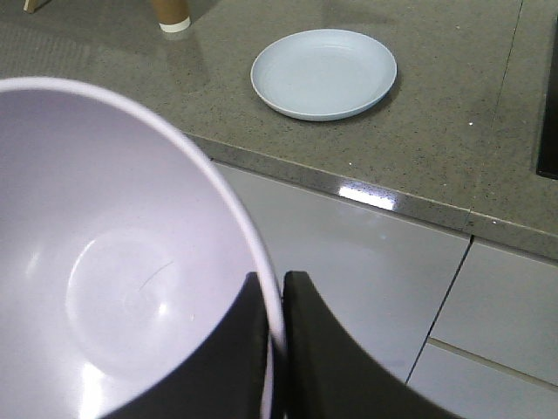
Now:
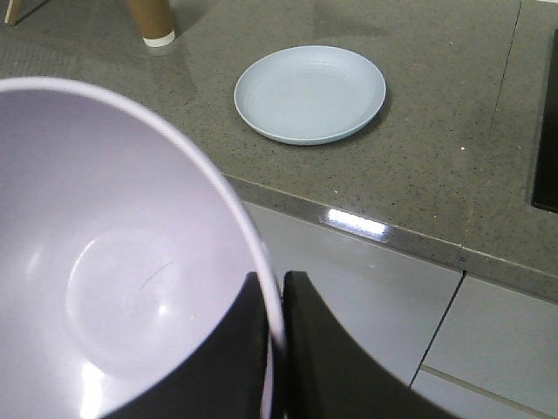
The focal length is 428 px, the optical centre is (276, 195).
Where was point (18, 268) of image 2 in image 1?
moved
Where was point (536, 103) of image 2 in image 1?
[540, 82]
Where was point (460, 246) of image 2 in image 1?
[469, 211]
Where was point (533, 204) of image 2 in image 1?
[537, 173]
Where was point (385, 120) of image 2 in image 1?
[396, 98]
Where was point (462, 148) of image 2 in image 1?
[470, 123]
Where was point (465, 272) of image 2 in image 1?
[472, 237]
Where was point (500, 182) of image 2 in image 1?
[506, 154]
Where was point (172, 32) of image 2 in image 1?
[187, 18]
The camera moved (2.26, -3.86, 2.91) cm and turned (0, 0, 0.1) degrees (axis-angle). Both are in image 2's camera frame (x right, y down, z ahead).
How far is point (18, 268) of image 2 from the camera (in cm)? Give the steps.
In image 1: it moved, so can't triangulate
Estimated depth: about 15.6 cm
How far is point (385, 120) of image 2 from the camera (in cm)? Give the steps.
In image 1: (396, 98)
Lens distortion: small
Corrected for the turn = (396, 98) rotated by (0, 0, -0.1) degrees = (396, 98)
Shift in y = 98 - 120 = -22 px
Pixels from centre = 98 - 195 = -97 px
Depth = (focal length * move down - pixels from centre * move ahead) / shift = (428 * (-3.86) - (-97) * 2.91) / (-22) = (-1652.08 - (-282.27)) / (-22) = -1369.81 / (-22) = 62.3 cm
